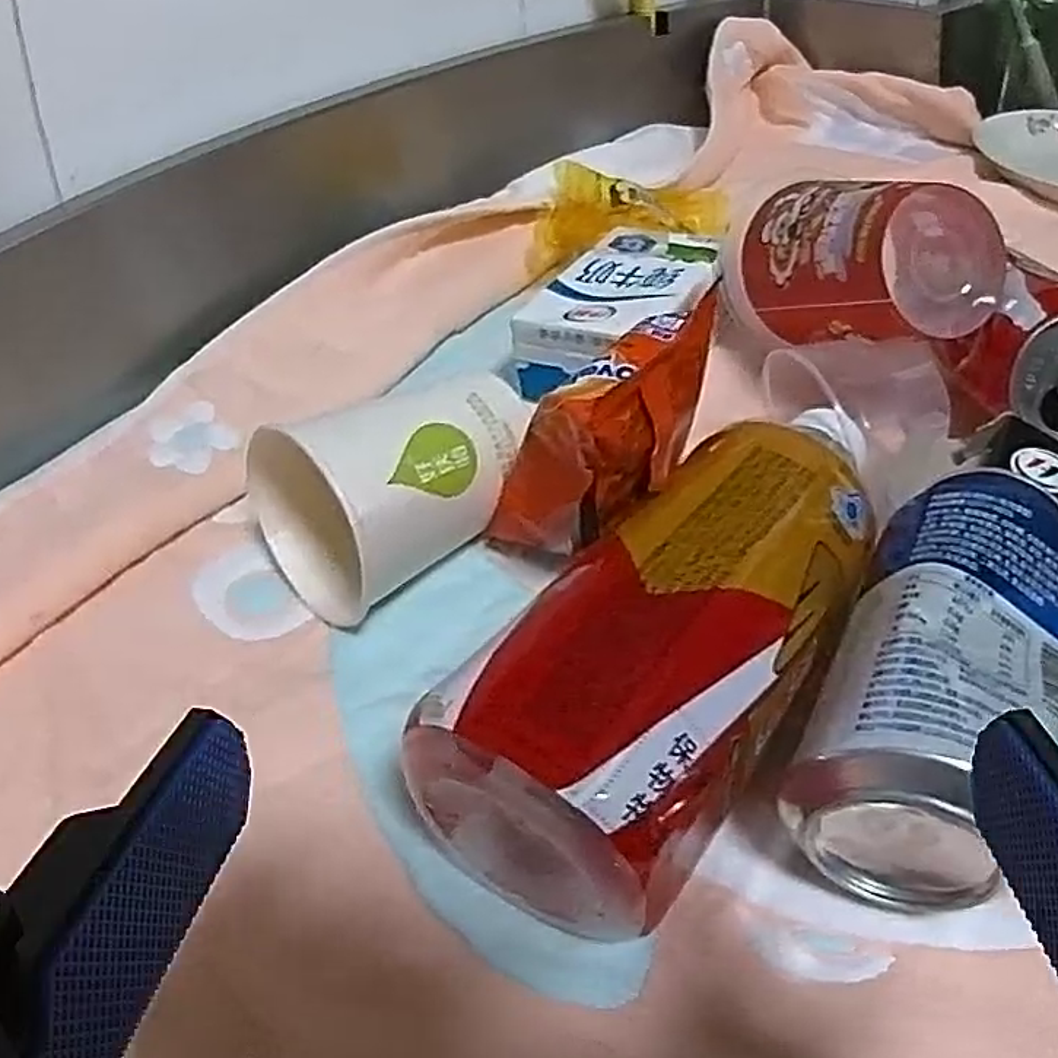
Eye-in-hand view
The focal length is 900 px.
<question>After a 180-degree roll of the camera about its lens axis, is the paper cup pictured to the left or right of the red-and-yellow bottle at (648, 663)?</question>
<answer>right</answer>
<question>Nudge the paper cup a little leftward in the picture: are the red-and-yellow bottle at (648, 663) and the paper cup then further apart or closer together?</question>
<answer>further apart</answer>
